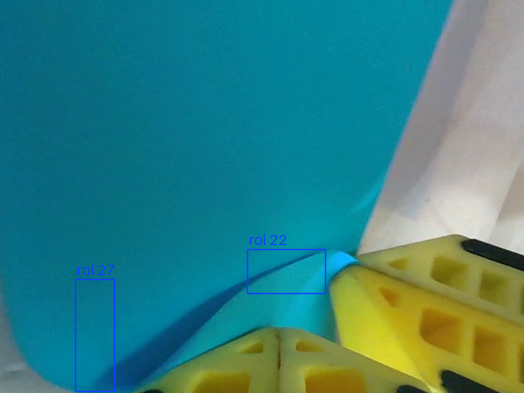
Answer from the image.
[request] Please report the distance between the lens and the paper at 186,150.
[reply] 5.5 centimeters
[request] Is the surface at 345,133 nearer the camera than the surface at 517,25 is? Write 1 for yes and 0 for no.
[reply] 1
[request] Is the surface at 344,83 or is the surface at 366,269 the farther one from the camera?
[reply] The surface at 366,269
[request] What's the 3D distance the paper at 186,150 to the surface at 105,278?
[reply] 2.1 centimeters
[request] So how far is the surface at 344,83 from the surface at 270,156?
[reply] 2.4 centimeters
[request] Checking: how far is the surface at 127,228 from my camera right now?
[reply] 5.3 centimeters
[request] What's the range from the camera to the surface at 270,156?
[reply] 7.0 centimeters
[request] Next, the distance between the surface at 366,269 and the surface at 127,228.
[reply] 7.3 centimeters
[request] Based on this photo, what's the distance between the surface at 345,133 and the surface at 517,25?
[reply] 17.6 centimeters
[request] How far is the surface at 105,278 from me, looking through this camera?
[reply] 5.2 centimeters
